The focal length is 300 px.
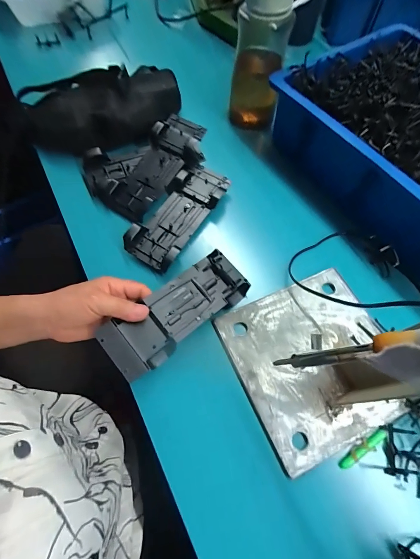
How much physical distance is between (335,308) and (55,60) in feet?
2.623

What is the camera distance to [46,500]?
0.208 meters

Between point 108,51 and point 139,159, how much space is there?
1.133 feet

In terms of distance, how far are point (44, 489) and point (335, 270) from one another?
41.1cm

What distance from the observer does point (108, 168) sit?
1.603 ft

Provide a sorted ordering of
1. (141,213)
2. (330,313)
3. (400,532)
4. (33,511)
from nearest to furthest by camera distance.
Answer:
(33,511) → (400,532) → (330,313) → (141,213)

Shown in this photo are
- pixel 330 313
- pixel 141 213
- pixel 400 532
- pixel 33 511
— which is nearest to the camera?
pixel 33 511

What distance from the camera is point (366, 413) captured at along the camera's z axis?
346 millimetres

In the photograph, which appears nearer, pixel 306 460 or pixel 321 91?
pixel 306 460

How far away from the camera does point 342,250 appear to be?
1.492 feet

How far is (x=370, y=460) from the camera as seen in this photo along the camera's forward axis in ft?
1.109

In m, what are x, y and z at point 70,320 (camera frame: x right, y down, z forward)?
(-0.156, 0.045, 0.330)

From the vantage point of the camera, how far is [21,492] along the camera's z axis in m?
0.205

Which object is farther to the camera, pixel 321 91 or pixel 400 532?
pixel 321 91

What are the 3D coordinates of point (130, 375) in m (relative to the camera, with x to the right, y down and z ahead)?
(-0.090, 0.108, 0.333)

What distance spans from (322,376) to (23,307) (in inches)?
14.07

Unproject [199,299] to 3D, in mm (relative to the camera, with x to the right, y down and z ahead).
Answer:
(-14, 26, 380)

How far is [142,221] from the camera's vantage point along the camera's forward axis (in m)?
0.448

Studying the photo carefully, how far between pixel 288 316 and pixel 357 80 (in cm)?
38.0

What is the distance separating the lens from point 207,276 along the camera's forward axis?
39.7 centimetres

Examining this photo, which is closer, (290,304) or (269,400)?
(269,400)

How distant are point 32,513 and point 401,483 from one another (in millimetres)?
353

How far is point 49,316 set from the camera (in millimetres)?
323
